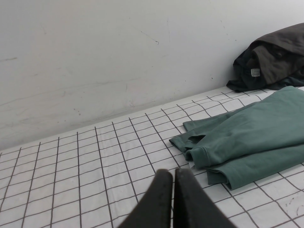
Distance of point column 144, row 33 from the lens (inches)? The camera sees point column 144, row 33 at a depth of 29.7 in.
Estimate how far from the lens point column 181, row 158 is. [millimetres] Point column 181, row 158 is at a depth of 569 mm.
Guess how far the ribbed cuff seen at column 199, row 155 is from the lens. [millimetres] Measured from the camera, the ribbed cuff seen at column 199, row 155 is 488 mm away.
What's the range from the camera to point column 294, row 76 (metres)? Point column 294, row 76 has a depth from the camera of 0.768 m.
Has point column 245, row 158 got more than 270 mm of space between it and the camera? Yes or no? yes
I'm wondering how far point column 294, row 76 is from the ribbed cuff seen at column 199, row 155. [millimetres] The distance from the ribbed cuff seen at column 199, row 155 to point column 294, row 76 is 453 mm.
